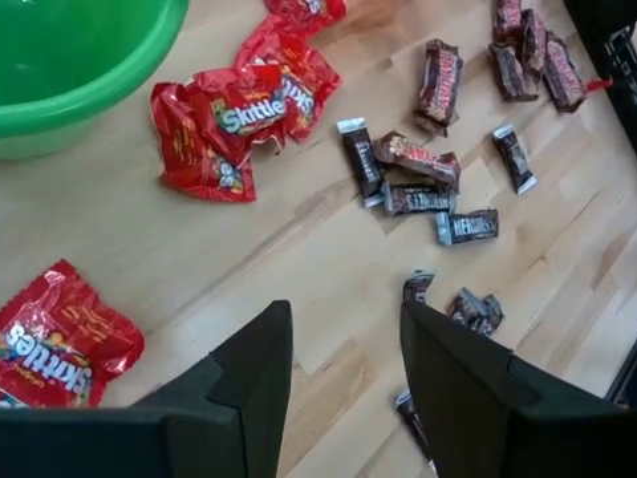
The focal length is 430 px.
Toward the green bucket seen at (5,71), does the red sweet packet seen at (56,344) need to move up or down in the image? up
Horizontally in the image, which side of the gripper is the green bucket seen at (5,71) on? left
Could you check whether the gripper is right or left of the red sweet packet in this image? right
